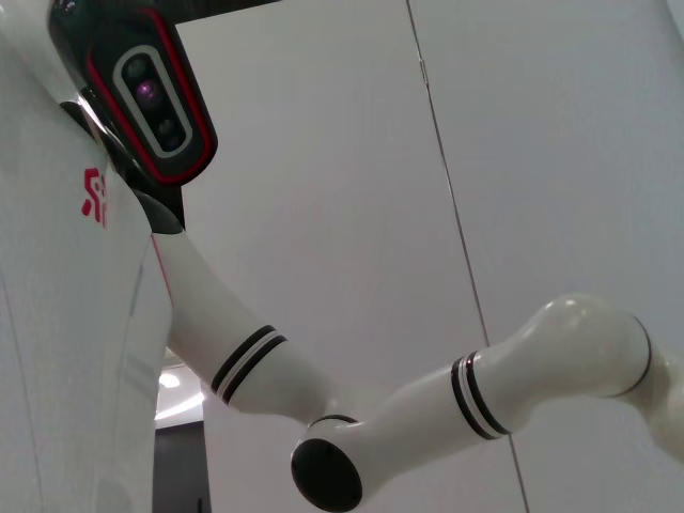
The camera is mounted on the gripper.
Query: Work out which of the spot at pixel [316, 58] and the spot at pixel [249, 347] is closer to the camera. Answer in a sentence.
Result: Of the spot at pixel [316, 58] and the spot at pixel [249, 347], the shallower in depth is the spot at pixel [249, 347].
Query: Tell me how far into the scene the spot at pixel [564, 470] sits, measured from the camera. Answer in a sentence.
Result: Along the camera's viewing axis, the spot at pixel [564, 470] is 824 millimetres out.
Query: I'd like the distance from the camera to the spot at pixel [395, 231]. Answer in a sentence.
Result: Looking through the camera, the spot at pixel [395, 231] is about 939 millimetres away.
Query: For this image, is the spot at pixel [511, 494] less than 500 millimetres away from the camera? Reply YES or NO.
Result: NO
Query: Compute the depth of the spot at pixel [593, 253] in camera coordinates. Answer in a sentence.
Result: Measured from the camera, the spot at pixel [593, 253] is 903 millimetres away.
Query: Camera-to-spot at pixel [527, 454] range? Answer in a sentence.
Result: The range from the camera to the spot at pixel [527, 454] is 833 millimetres.
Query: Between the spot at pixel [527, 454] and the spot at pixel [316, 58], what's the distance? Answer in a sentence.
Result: In the real scene, the spot at pixel [527, 454] and the spot at pixel [316, 58] are separated by 671 millimetres, point to point.
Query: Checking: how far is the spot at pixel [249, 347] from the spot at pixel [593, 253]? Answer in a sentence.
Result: The Euclidean distance from the spot at pixel [249, 347] to the spot at pixel [593, 253] measures 565 millimetres.
